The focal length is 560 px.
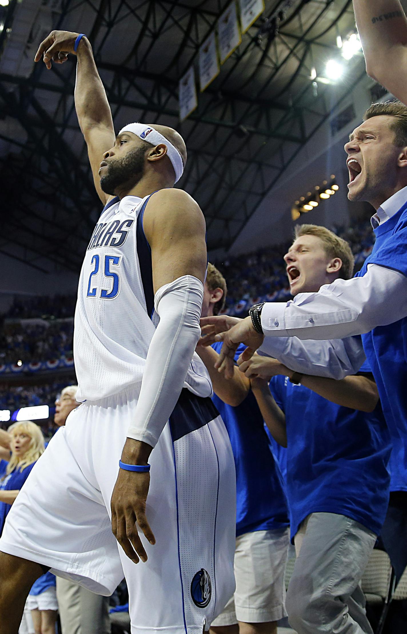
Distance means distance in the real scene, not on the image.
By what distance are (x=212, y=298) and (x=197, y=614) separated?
191 centimetres

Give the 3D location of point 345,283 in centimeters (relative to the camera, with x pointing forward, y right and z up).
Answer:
(171, 43, 10)

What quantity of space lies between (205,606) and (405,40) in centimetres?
170

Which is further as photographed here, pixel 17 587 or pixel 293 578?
pixel 293 578

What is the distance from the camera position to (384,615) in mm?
2340

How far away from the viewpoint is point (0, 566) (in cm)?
161

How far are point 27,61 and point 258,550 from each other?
12253 millimetres

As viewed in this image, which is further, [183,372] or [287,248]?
[287,248]

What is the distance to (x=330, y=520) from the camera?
6.91ft

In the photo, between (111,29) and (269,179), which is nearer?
(111,29)

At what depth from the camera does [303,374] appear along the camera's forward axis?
7.06 feet

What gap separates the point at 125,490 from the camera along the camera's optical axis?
1.41 metres

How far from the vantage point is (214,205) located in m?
19.1

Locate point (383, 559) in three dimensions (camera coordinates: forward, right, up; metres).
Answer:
(2.80, 0.89, -1.20)

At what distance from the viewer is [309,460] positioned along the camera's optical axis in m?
2.32

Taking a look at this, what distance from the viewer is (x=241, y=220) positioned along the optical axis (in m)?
20.2

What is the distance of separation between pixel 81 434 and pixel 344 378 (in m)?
1.05

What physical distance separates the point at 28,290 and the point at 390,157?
72.6 ft

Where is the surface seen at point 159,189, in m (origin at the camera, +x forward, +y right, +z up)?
(2.09, -0.16, 0.47)

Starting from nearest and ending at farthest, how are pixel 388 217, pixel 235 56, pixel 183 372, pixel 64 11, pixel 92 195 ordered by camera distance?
pixel 183 372
pixel 388 217
pixel 64 11
pixel 235 56
pixel 92 195

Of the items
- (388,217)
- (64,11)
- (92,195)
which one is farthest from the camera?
(92,195)

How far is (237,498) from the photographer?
106 inches

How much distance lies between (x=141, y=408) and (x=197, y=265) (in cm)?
47
